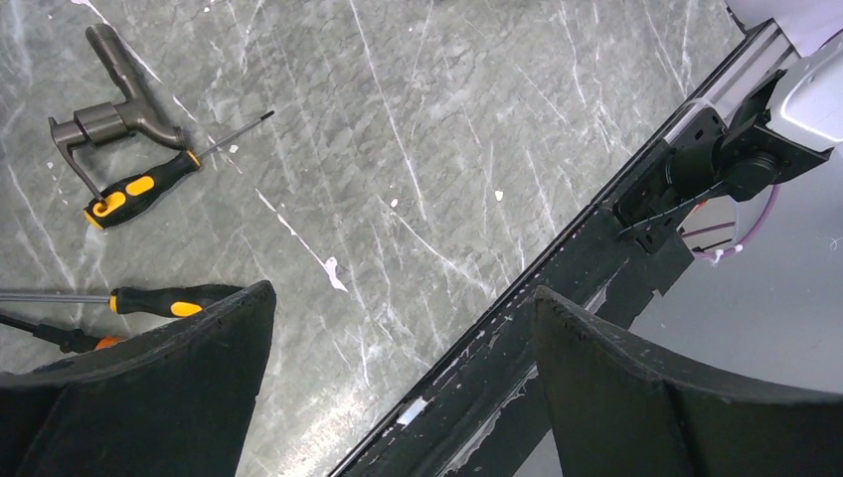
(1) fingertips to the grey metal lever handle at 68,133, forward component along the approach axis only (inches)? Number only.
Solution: 6.4
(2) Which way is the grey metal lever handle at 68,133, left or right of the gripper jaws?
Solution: left
